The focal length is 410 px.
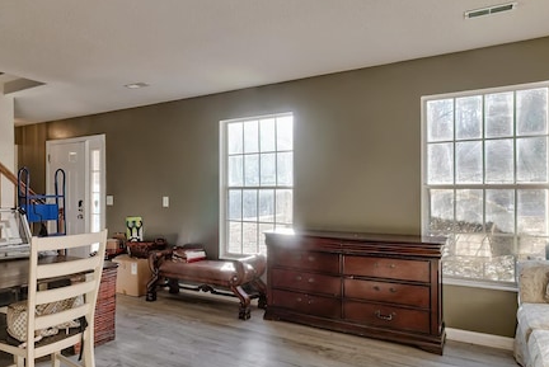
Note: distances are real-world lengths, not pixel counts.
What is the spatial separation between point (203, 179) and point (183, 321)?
1.72 meters

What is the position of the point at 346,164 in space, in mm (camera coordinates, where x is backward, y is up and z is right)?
(-4027, 185, 677)

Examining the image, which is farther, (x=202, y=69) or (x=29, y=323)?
(x=202, y=69)

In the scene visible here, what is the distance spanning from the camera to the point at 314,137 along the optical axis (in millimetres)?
4194

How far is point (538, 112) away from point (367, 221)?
5.20 feet

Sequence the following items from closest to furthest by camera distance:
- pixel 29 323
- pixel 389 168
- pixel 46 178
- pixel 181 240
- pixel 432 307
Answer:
1. pixel 29 323
2. pixel 432 307
3. pixel 389 168
4. pixel 181 240
5. pixel 46 178

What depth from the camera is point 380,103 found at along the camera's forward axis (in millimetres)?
3857

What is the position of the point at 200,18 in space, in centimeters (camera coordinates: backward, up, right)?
(-267, 109, -50)

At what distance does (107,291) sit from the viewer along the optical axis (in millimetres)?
3266

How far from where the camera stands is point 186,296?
479 centimetres

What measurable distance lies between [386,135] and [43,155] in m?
5.36

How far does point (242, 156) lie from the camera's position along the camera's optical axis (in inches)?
187

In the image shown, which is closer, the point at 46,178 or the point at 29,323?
the point at 29,323

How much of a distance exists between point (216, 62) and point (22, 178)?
15.6 feet

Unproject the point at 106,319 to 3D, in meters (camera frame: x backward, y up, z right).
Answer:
(-3.26, -1.11, -1.38)

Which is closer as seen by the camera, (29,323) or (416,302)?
(29,323)

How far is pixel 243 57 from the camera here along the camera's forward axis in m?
3.50

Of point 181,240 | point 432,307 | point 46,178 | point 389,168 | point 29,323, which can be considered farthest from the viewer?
point 46,178

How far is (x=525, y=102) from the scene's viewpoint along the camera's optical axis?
341 cm

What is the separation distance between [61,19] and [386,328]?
331 centimetres

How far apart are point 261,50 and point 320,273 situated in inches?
77.3

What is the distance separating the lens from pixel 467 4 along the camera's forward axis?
2.64 meters

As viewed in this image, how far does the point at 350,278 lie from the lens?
139 inches
